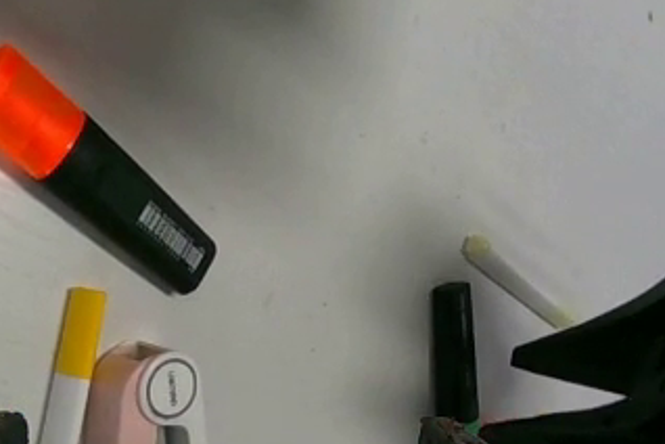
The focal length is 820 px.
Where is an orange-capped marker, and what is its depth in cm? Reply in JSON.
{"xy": [9, 101], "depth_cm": 24.1}
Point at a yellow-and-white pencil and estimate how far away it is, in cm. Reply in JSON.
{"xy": [80, 342], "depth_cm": 27.9}
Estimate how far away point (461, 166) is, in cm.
42.0
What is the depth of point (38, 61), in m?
0.261
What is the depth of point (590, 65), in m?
0.493
